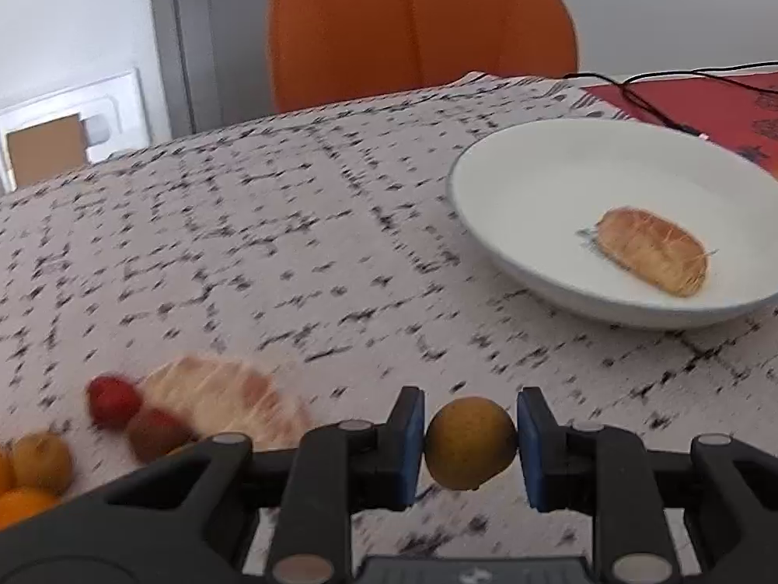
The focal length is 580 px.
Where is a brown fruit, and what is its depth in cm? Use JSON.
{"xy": [153, 431], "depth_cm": 18.7}
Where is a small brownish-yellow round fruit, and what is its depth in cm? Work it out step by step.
Location: (472, 442)
Endpoints: (428, 468), (507, 415)
Size in the image = √((507 − 428)² + (468 − 415)²) = 95 px
Physical size ≈ 2.2 cm
Depth = focal length × physical size ÷ size in the image = 580 × 2.2 ÷ 95 = 13.4 cm
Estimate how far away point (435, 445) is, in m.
0.126
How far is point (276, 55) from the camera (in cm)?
61.5
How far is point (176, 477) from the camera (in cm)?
7.9
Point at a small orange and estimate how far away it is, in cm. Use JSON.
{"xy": [19, 505], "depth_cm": 13.4}
